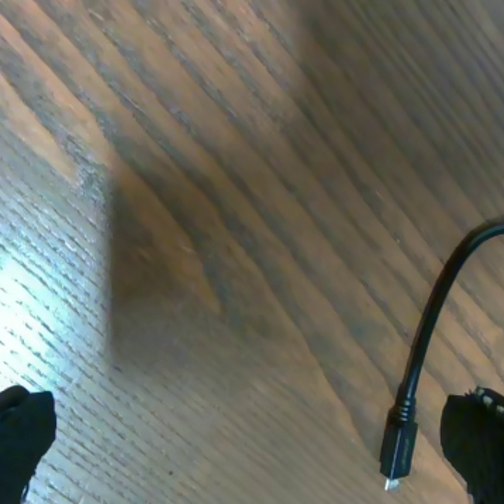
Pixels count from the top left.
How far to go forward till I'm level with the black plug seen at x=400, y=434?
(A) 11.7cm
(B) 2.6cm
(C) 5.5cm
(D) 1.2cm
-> C
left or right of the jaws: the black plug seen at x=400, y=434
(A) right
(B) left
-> A
